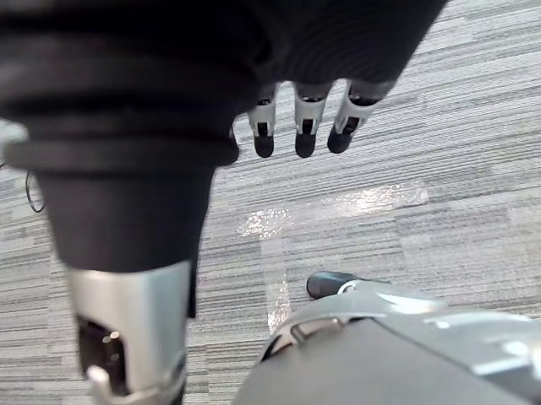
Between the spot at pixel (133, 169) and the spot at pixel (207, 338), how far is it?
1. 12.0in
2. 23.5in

2

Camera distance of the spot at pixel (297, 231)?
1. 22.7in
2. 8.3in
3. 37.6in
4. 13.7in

1

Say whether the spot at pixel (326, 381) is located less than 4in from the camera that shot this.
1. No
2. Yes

1

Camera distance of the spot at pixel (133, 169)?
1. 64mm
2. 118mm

1

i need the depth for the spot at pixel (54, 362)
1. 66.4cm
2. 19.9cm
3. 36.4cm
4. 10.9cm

1

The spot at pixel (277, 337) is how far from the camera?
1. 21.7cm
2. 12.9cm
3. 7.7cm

1

